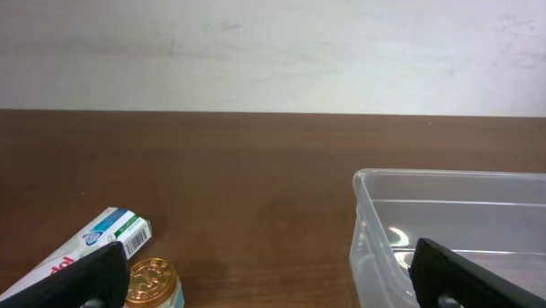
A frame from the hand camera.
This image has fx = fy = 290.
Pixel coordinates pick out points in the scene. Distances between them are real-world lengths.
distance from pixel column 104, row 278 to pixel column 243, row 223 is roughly 0.270m
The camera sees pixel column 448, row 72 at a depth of 0.617m.
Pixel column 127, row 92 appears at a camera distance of 0.591m.
